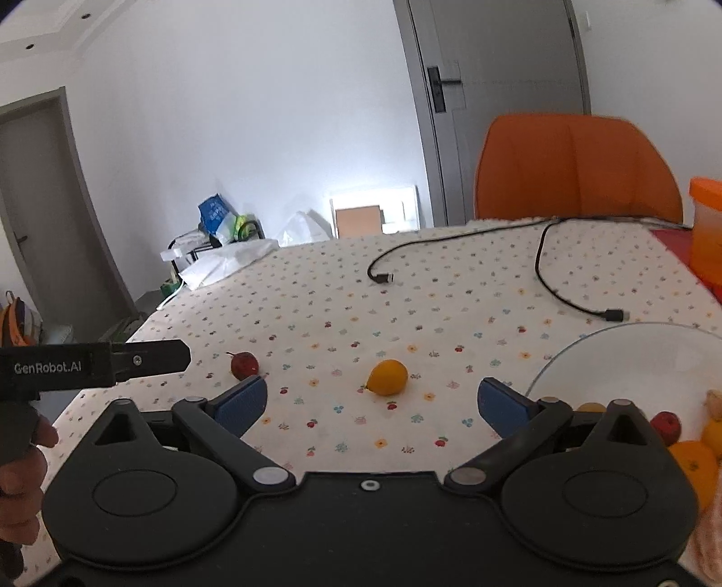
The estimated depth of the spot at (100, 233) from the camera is 78.9in.
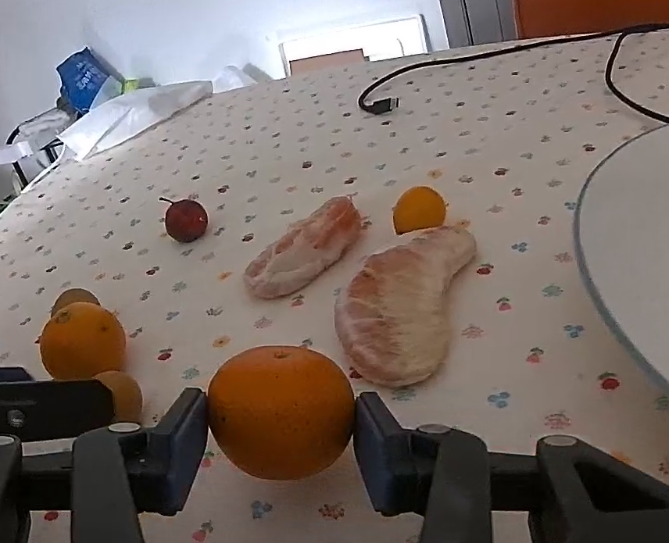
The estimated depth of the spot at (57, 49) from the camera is 74.5in.
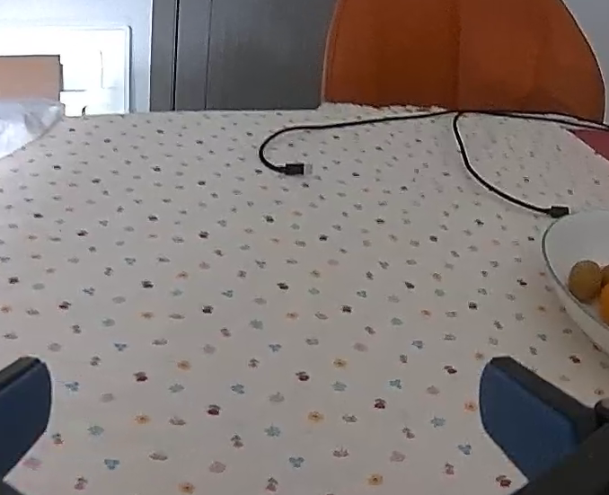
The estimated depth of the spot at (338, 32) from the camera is 34.1in.
